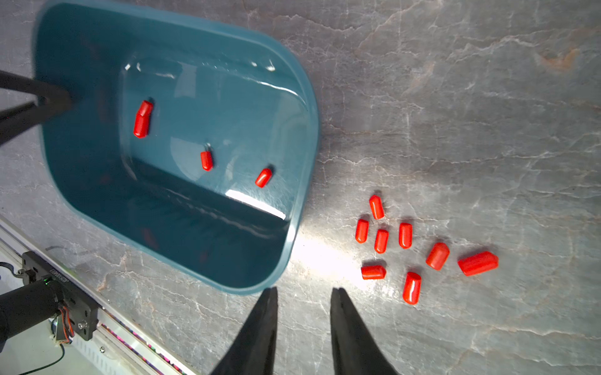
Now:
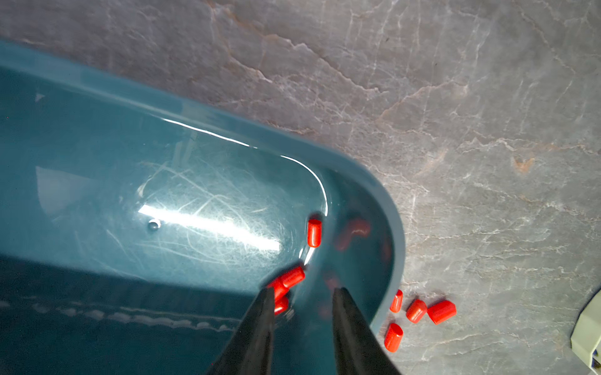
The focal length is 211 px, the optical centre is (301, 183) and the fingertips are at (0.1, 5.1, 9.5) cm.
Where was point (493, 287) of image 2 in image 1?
[578, 247]
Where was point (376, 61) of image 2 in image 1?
[347, 8]
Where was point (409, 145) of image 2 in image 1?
[390, 65]
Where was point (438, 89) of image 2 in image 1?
[409, 11]
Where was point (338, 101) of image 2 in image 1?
[323, 45]
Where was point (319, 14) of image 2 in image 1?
out of view
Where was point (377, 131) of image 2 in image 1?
[358, 60]
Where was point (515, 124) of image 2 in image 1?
[523, 16]
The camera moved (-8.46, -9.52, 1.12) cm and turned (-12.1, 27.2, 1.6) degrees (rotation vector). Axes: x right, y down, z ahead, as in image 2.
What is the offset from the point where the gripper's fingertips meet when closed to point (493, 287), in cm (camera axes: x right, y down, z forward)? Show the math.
Match in image 1: (578, 247)
Lens distortion: small
With the camera's turn undone = (578, 247) rotated by (12.1, -27.2, -1.6) degrees = (399, 183)
Parallax in y = 183 - 287 = -104 px
Pixels from centre = 183 - 183 = 0 px
Depth = (focal length · move down - pixels from centre · move ahead) / parallax = (211 · (-9.52) - 0 · 1.12) / (-104) = (-2008.72 - 0) / (-104) = -2008.72 / (-104) = 19.3 cm
Right of the camera ≈ 17.6 cm
Down from the camera ≈ 9.0 cm
Offset = (right, down, depth) - fingertips = (17.6, 9.0, 19.3) - (0.1, 5.1, 9.5) = (17.5, 3.9, 9.8) cm
Would closing now pinch that exact spot? no
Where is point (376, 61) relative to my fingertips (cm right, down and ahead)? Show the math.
Match in image 1: (347, 8)
Lens distortion: small, but non-square pixels can throw off triangulation
Estimated depth ≈ 12.3 cm
Right of the camera ≈ 4.3 cm
Down from the camera ≈ -6.6 cm
Offset = (right, down, depth) - fingertips = (4.3, -6.6, 12.3) - (0.1, 5.1, 9.5) = (4.2, -11.7, 2.8) cm
Would closing now pinch that exact spot? no
